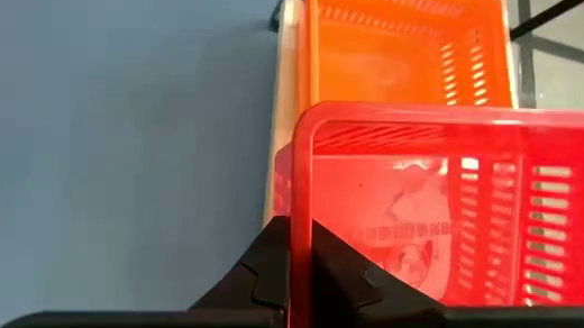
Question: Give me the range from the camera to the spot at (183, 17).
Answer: Measured from the camera, the spot at (183, 17) is 31.0 centimetres away.

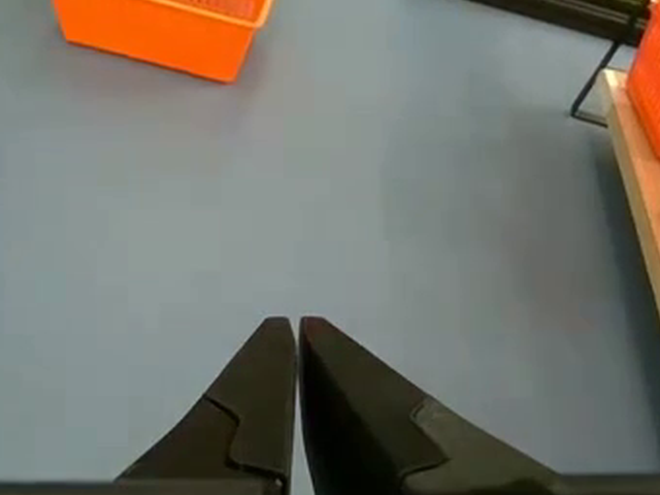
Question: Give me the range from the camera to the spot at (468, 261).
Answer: Measured from the camera, the spot at (468, 261) is 38.4 centimetres away.

